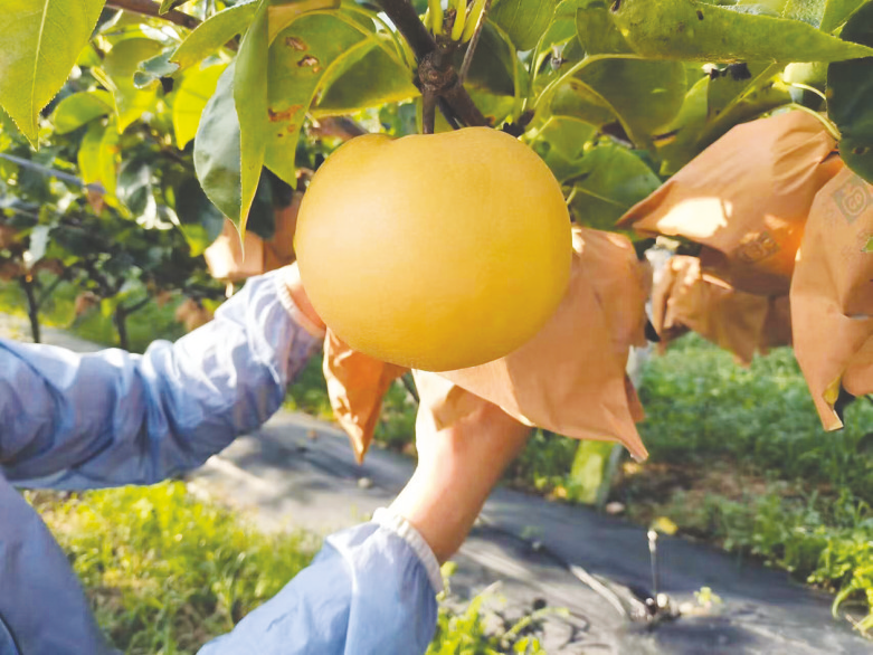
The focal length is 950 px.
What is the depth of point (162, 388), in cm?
76.9
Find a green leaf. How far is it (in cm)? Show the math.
Location: (305, 77)
Endpoints: (267, 167), (339, 12)
Apparent span = √((339 - 267)² + (167 - 12)²) = 171 px
True span ≈ 7.1 cm
Depth = focal length · true span / apparent span = 950 · 7.1 / 171 = 39.4 cm
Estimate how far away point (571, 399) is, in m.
0.456
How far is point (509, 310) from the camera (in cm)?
35.5
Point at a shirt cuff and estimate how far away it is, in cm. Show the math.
Location: (413, 542)
Endpoints: (381, 508), (443, 588)
Apparent span = √((443 - 381)² + (588 - 508)²) = 101 px
True span ≈ 6.0 cm
Depth = focal length · true span / apparent span = 950 · 6.0 / 101 = 56.4 cm
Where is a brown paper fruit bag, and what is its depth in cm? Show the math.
Location: (547, 362)
Endpoints: (350, 434), (643, 322)
Apparent span = √((643 - 350)² + (434 - 322)²) = 314 px
True span ≈ 15.4 cm
Depth = focal length · true span / apparent span = 950 · 15.4 / 314 = 46.6 cm
